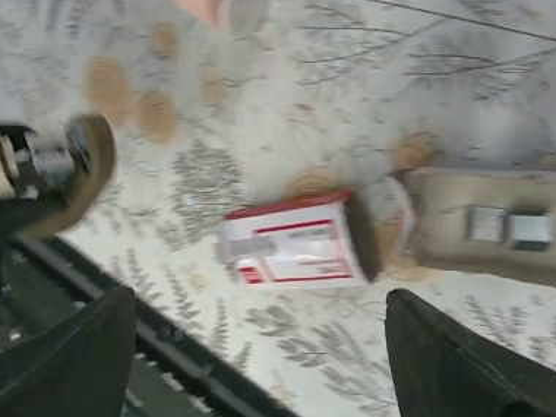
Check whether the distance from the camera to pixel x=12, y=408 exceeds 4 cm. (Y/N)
Y
